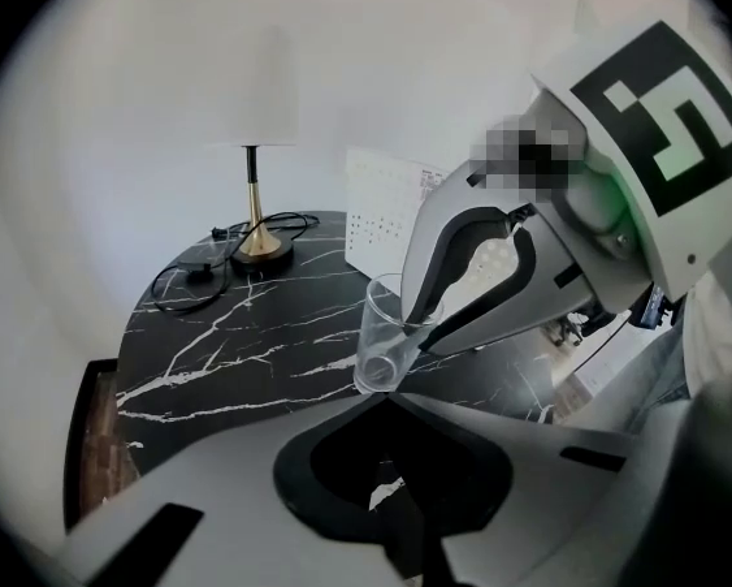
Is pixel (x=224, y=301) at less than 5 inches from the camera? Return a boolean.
False
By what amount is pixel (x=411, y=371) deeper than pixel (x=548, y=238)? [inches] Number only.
6.7
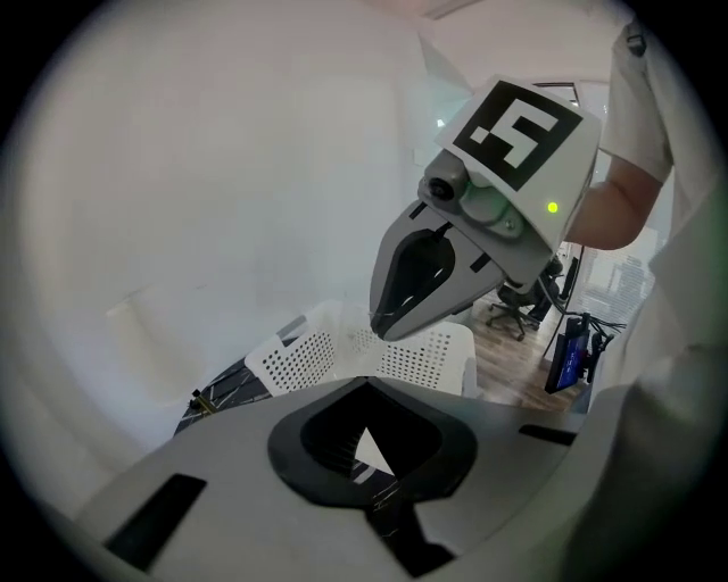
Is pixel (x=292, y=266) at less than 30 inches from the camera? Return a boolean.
True
